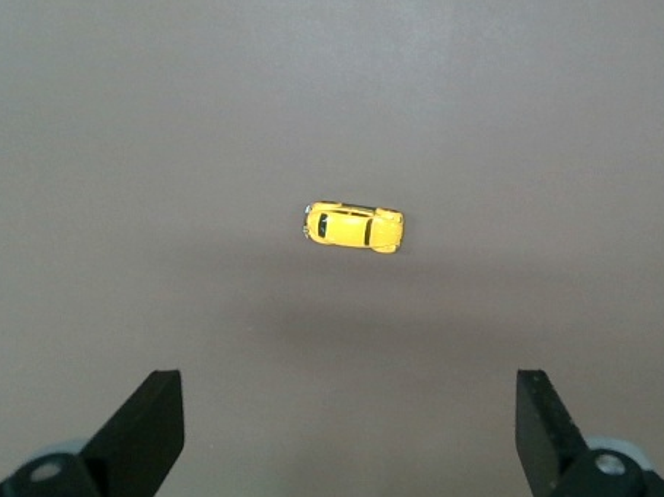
Input: Depth to the yellow beetle car at (332, 222), please. Use centimetres. Return JSON.
Output: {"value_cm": 60.7}
Input: I'd like the real length of the yellow beetle car at (332, 222), please. Use centimetres. Return JSON.
Output: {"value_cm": 10.7}
Input: I'm curious how wide the yellow beetle car at (332, 222) is. Use centimetres. Return JSON.
Output: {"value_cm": 4.6}
